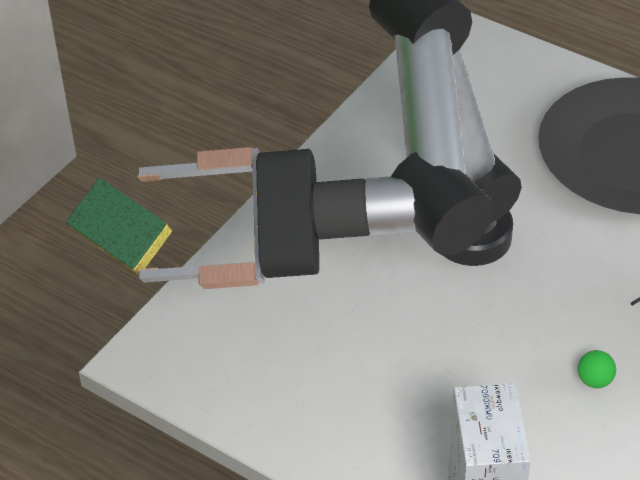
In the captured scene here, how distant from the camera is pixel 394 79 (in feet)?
6.994

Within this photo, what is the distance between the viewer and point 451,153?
1534mm

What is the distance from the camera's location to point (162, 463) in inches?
101.51

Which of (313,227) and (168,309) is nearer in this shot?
(313,227)

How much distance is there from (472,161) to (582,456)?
1.151 feet

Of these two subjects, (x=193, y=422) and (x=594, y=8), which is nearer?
(x=193, y=422)

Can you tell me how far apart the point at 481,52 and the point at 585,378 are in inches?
23.54

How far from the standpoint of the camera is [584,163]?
2005mm

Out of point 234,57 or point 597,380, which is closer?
point 597,380

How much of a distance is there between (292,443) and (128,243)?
31.3 centimetres

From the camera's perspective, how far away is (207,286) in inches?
61.19

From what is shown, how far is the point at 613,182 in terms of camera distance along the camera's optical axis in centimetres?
198.0

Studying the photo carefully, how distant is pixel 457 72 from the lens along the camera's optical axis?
1661 millimetres

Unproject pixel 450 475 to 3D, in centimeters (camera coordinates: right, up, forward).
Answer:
(13.6, -24.5, 163.2)

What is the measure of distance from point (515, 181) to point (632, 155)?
26.0 centimetres

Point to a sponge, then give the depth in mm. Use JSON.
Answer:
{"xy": [119, 226], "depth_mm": 1568}

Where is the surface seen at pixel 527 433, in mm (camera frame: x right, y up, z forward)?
(228, -212, 1720)

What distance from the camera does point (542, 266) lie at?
1.890 m
